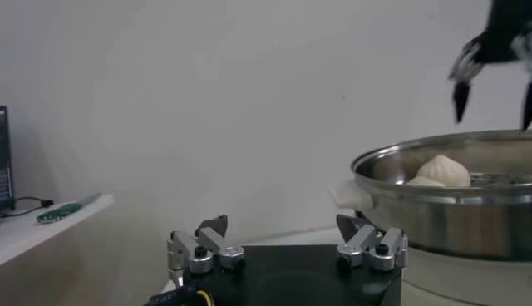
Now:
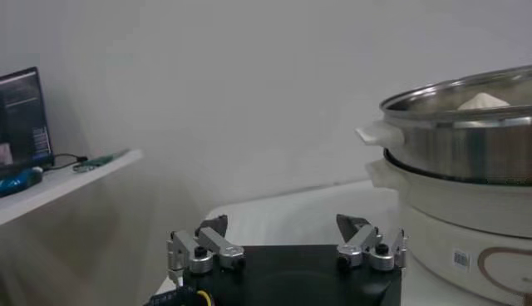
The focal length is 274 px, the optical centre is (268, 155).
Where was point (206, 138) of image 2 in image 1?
[182, 182]
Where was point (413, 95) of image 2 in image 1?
[381, 152]
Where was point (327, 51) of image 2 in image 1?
[302, 103]
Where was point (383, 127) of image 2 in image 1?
[354, 189]
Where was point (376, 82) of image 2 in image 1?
[348, 133]
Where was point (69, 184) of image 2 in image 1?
[30, 239]
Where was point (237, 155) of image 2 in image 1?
[213, 200]
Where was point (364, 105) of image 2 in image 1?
[337, 154]
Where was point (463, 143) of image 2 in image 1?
[425, 216]
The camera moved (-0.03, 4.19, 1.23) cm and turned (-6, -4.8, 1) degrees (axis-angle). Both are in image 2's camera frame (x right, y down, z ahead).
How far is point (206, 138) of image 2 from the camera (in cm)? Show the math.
Match in image 1: (182, 182)
Lens distortion: small
With the camera's turn undone = (182, 182) rotated by (6, 4.8, -1) degrees = (207, 154)
Shift in y = 154 - 138 = 16 px
Pixels from centre = 154 - 155 = -1 px
Depth = (focal length · move down - pixels from centre · move ahead) / shift = (274 · 4.19 - (-1) · 1.23) / 16 = (1148.06 - (-1.23)) / 16 = 1149.29 / 16 = 71.8 cm
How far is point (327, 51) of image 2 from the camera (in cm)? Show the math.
Match in image 1: (302, 103)
Lens distortion: small
With the camera's turn undone = (302, 103) rotated by (6, 4.8, -1) degrees = (326, 71)
Shift in y = 71 - 51 = 20 px
Pixels from centre = 71 - 155 = -84 px
Depth = (focal length · move down - pixels from centre · move ahead) / shift = (274 · 4.19 - (-84) · 1.23) / 20 = (1148.06 - (-103.32)) / 20 = 1251.38 / 20 = 62.6 cm
